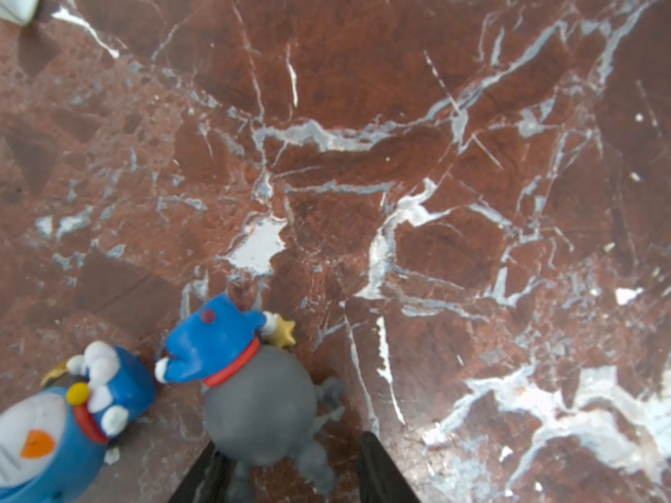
Which would a vertical shutter slit moving right-to-left across the frame expose first, the blue-headed toy at (33, 463) or the grey toy at (263, 422)?
A. the blue-headed toy
B. the grey toy
=> B.
To separate the blue-headed toy at (33, 463) from the grey toy at (263, 422) by inserting the gripper between them, on which side of the grey toy at (263, 422) does it enter in the image, left or right?
A. right
B. left
=> B.
